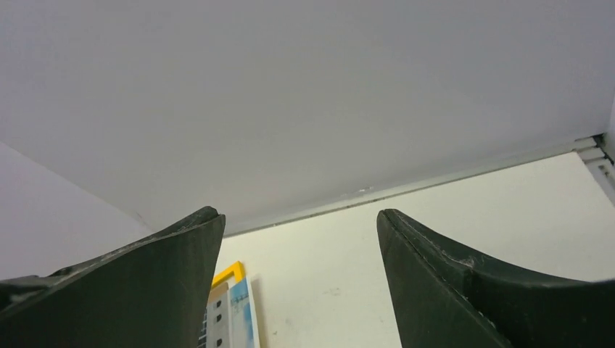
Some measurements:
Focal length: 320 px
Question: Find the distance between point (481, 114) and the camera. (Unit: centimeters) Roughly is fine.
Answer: 59 centimeters

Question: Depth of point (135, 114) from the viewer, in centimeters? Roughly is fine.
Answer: 66 centimeters

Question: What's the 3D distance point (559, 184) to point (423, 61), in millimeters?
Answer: 351 millimeters

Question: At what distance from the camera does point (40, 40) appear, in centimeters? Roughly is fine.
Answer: 54 centimeters

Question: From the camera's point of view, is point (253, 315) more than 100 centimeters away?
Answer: no

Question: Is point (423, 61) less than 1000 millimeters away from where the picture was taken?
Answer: yes

